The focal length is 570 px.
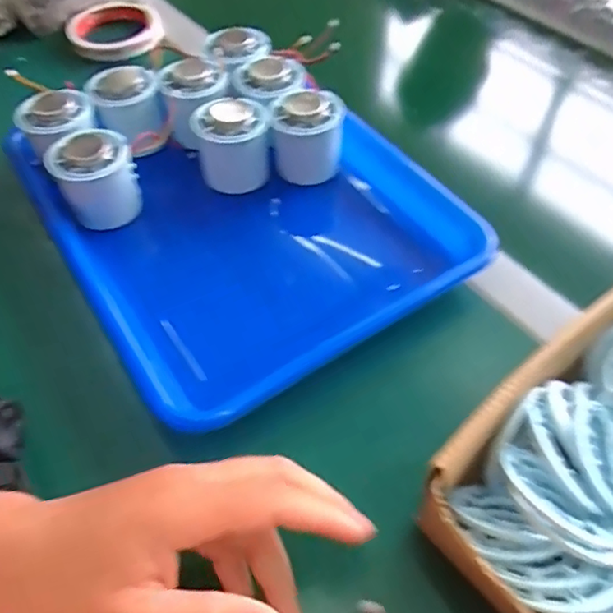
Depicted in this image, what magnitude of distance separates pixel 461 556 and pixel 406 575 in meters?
0.086

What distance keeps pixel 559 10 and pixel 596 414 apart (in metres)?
0.542

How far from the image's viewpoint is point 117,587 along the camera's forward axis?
22.0 cm

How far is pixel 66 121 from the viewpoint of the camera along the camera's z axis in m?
0.421

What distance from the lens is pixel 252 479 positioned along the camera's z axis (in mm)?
245

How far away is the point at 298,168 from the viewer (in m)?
0.446

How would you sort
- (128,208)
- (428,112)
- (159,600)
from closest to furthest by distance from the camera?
(159,600) → (128,208) → (428,112)

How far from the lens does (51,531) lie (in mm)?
232

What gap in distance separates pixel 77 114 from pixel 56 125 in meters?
0.021

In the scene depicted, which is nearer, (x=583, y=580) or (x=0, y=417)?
(x=583, y=580)

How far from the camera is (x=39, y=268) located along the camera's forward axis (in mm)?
534

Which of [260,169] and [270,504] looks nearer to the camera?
[270,504]

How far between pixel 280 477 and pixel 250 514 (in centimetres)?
2.3

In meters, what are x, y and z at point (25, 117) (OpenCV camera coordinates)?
(-0.210, -0.142, 0.428)

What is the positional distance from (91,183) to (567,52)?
55.7cm

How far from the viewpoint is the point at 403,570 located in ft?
1.022

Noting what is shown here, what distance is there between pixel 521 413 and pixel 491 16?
0.592 m

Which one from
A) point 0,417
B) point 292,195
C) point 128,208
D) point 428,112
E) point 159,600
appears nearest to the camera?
point 159,600

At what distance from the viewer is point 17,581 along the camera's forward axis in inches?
8.88

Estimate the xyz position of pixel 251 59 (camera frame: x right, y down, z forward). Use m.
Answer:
(-0.045, -0.205, 0.477)

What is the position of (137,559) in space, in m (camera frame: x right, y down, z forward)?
(-0.066, 0.098, 0.223)

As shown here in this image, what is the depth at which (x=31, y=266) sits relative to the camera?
0.536 m

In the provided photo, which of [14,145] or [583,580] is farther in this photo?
[14,145]
